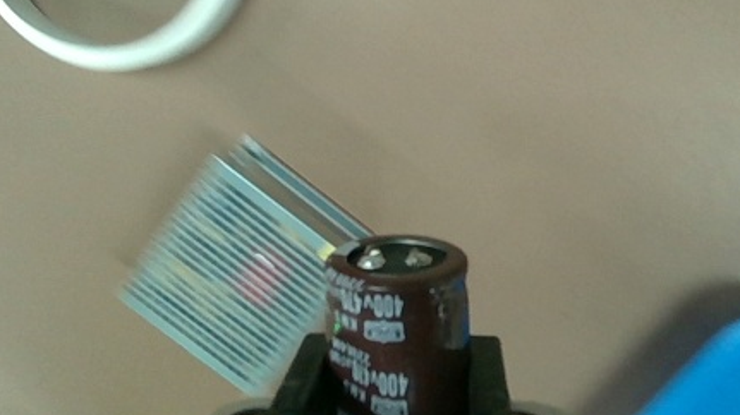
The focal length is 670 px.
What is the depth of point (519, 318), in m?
0.405
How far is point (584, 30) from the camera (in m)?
0.368
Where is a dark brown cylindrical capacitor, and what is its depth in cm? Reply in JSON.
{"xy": [399, 321], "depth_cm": 13.1}
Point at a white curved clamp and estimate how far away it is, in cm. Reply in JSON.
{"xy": [205, 16], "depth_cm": 36.5}
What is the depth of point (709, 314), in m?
0.393
